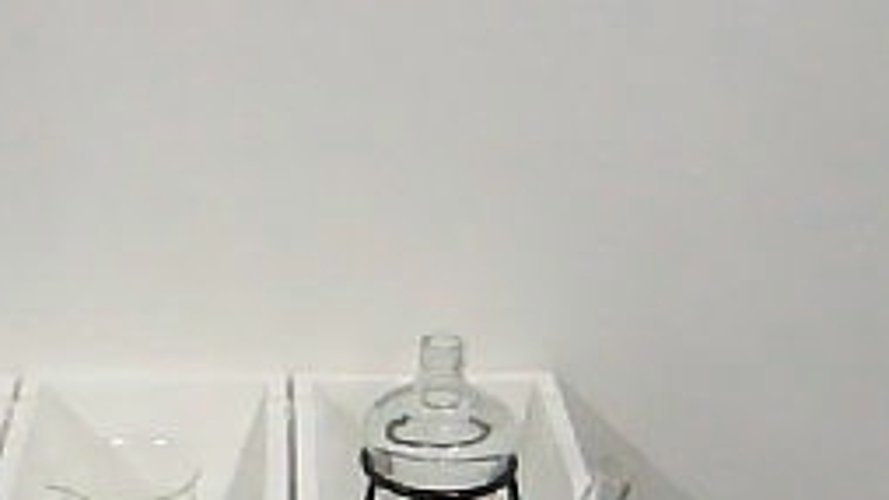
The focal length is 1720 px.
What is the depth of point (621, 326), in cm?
100.1
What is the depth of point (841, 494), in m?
1.05
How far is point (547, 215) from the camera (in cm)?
97.7
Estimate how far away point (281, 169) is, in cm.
96.6
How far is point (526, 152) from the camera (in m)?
0.96
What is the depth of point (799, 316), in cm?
100.5
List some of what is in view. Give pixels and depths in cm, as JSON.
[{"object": "round glass flask", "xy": [435, 463], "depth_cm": 89.4}]
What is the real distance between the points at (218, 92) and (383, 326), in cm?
16.7
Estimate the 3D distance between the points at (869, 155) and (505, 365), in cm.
23.6
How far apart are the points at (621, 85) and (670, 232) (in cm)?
9.1
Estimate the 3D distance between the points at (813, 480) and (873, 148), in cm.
20.6
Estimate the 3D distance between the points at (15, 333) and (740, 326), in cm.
42.0
